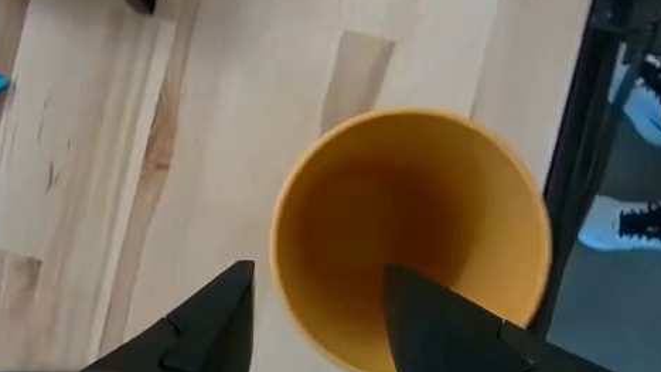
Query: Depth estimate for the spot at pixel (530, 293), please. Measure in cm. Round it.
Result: Estimated at 15 cm.
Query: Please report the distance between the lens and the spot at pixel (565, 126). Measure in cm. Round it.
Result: 28 cm from the camera.
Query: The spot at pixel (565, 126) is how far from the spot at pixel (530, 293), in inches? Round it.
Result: approx 7 in
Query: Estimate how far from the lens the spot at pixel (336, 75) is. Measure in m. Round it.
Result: It's 0.27 m away.
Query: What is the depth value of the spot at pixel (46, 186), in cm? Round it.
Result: About 26 cm.
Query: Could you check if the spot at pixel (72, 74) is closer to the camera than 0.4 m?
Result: Yes.
